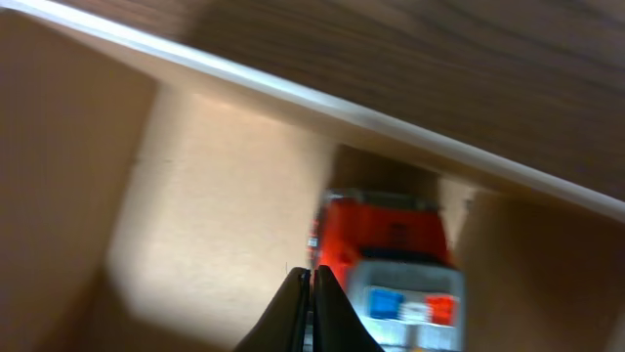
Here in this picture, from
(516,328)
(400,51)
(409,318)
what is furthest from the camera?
(400,51)

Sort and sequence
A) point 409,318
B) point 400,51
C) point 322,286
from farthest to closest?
point 400,51
point 409,318
point 322,286

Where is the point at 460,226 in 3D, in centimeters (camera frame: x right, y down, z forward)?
(8.3, 2.8, 17.4)

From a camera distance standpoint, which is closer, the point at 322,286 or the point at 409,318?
the point at 322,286

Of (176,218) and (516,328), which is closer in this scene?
(516,328)

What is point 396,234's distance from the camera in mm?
128

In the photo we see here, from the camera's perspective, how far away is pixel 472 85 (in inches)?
6.74

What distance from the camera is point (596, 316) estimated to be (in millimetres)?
107

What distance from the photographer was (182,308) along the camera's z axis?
0.175 meters

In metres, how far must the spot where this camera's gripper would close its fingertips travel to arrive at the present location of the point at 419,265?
0.043

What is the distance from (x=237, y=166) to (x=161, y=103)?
5.3cm

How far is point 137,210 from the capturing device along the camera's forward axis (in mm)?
171

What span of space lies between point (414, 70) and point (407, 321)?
0.410ft

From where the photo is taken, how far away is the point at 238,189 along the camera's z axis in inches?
6.71

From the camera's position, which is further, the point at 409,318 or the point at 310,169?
the point at 310,169

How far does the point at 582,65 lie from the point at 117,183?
0.836 feet

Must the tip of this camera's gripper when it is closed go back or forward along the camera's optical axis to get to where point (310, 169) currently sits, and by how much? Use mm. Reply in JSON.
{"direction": "forward", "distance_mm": 76}

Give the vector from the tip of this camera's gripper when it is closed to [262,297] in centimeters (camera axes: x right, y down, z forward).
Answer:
(-2.6, 3.3, 8.1)

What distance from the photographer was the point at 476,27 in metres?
0.169

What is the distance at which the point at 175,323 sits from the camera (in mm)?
175

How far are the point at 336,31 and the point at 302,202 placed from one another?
93mm

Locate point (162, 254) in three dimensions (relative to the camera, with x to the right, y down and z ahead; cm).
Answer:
(-8.0, 4.4, 17.2)

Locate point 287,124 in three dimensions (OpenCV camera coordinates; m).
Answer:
(-0.012, -0.026, 0.168)

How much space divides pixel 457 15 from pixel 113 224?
0.708ft

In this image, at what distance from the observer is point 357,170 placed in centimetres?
17.1

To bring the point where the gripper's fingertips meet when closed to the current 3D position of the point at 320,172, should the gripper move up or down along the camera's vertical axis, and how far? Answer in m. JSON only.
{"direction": "up", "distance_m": 0.036}

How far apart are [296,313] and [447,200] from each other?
131mm
